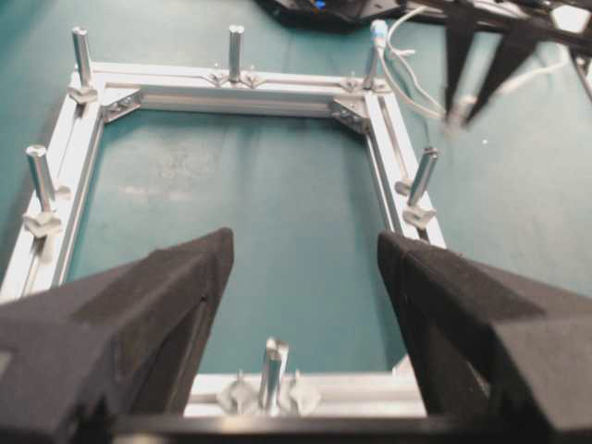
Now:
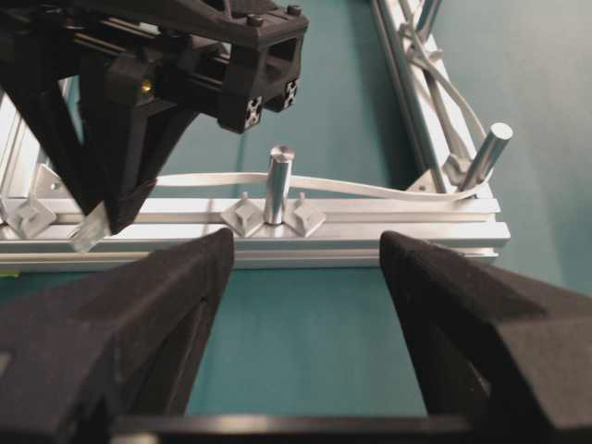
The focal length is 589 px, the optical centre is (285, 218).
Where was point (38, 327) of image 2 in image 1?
on the gripper
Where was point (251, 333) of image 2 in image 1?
out of view
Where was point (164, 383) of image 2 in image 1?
on the gripper
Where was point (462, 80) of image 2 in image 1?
[454, 230]
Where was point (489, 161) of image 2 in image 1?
hidden
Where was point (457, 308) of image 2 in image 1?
on the gripper
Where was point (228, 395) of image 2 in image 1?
out of view
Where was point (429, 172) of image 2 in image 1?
hidden
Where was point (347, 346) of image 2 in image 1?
out of view
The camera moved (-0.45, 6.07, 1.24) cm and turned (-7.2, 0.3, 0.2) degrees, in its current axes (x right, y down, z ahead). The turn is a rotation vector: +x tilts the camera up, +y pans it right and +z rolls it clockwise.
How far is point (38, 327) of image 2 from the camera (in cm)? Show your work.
Same point in image 1: it moves with the camera, so can't triangulate
Depth ≈ 9.1 cm
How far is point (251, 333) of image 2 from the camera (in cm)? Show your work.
Same point in image 1: out of view, so can't triangulate
Depth ≈ 32.2 cm
